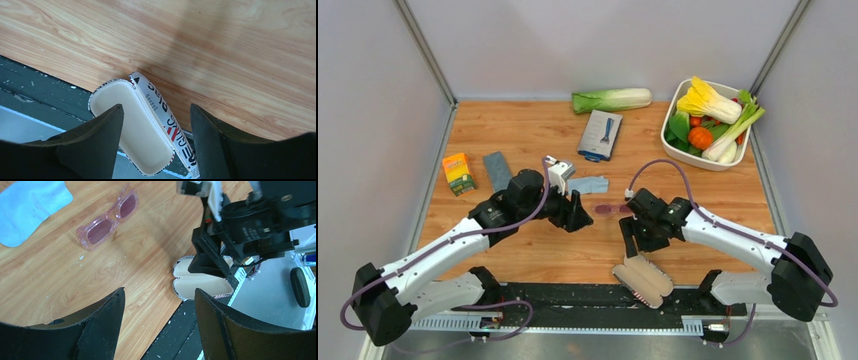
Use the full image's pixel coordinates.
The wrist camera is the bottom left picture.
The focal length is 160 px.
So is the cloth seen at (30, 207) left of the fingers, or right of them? Left
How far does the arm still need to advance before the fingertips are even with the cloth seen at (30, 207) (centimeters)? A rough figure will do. About 14cm
